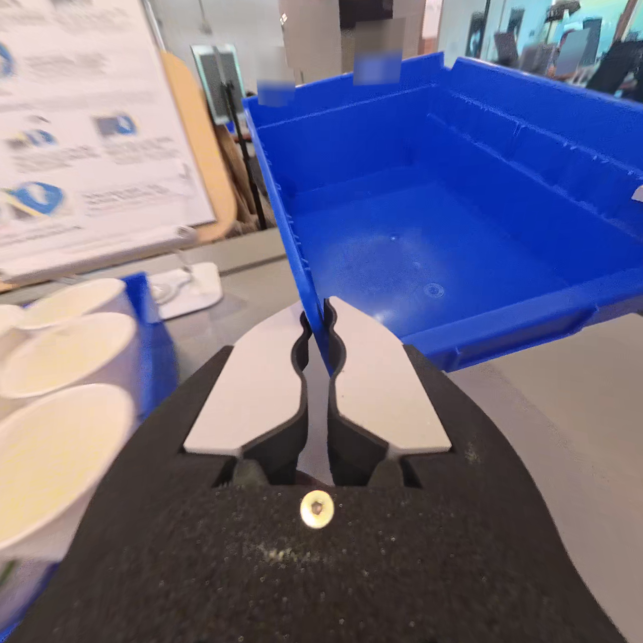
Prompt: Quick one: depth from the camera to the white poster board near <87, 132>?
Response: ~31.6 centimetres

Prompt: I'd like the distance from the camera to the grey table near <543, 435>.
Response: ~23.3 centimetres

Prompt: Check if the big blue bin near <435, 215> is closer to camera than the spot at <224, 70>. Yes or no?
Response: yes

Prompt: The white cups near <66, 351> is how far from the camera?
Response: ~21.2 centimetres

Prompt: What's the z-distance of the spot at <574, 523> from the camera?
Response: ~18.6 centimetres

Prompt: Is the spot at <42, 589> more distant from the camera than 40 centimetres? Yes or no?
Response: no

